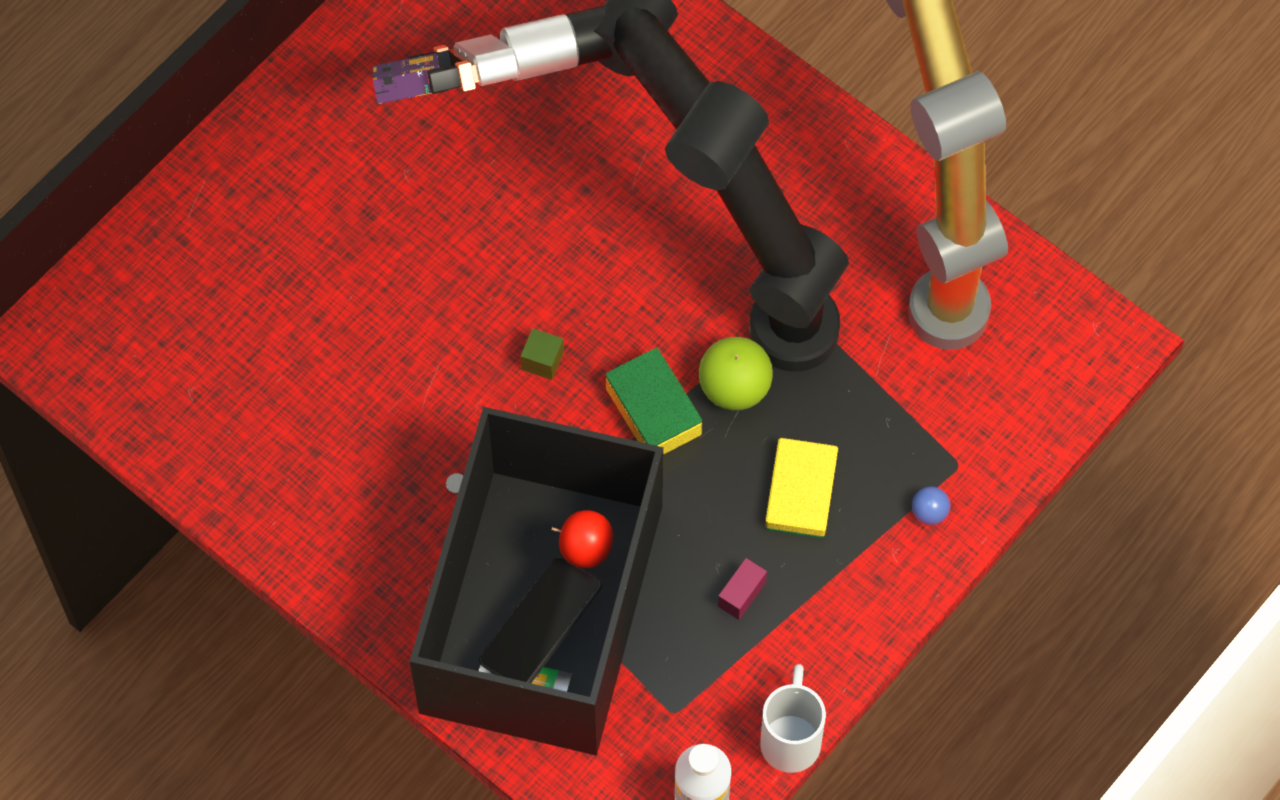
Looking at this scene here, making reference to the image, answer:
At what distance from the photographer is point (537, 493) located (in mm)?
3941

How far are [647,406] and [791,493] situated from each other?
0.619ft

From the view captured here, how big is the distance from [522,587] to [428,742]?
0.946m

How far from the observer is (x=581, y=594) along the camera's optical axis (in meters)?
3.810

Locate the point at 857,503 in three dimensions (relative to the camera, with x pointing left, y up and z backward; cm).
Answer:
(-24.3, -11.6, -394.0)

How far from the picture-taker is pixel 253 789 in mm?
4765

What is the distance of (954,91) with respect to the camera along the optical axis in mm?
3661

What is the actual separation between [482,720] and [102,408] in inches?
22.88

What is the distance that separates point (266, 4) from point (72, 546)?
0.915 metres

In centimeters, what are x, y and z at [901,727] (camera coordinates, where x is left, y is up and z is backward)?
(-35.6, -44.6, -480.1)

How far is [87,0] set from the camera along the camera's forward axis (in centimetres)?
526.1

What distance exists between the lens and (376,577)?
3.904 metres

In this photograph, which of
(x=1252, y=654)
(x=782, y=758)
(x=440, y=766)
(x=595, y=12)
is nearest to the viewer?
(x=1252, y=654)

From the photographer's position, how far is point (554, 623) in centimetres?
380.4

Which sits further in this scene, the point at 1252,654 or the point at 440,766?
the point at 440,766

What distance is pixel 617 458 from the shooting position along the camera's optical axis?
382.4 centimetres

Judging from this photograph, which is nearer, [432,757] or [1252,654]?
[1252,654]
